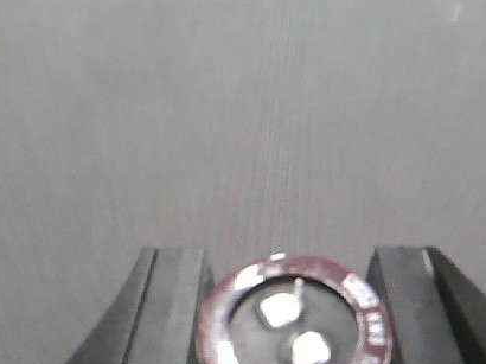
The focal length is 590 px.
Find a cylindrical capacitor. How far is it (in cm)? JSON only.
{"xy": [293, 334], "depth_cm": 8.9}
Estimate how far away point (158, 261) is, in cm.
10.3
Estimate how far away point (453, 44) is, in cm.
35.3
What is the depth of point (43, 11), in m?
0.358
